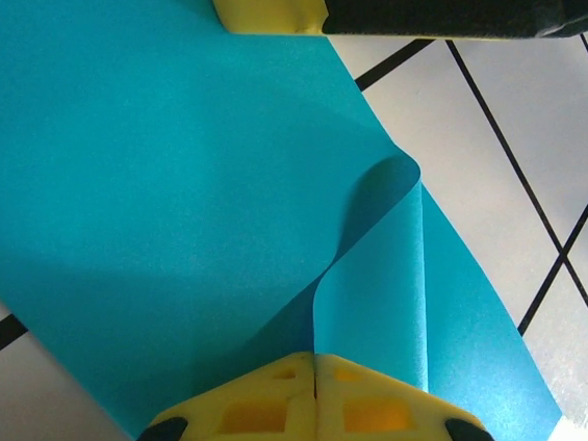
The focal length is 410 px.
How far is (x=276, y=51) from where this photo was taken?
0.106 metres

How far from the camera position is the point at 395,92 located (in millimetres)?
127

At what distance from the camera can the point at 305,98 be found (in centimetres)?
10.8

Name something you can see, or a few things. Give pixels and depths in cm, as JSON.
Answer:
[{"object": "sheet", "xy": [161, 182], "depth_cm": 8.7}]

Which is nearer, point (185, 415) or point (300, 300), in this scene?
point (185, 415)

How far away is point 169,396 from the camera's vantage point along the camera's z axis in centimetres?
8.2

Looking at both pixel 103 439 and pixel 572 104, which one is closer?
pixel 103 439

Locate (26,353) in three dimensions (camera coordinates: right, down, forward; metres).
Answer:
(-0.046, 0.023, 0.072)

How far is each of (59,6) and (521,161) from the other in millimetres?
155

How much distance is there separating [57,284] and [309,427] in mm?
51

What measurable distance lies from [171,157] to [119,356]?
1.62 inches

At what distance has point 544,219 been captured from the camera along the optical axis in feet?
0.522

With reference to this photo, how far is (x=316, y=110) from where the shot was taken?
109 mm

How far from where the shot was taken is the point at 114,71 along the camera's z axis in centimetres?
8.6

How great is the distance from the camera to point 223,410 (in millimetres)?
68

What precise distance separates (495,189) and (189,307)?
0.378ft

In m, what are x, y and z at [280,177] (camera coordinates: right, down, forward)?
(-0.003, -0.010, 0.101)

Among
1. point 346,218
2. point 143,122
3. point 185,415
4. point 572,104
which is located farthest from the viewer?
point 572,104
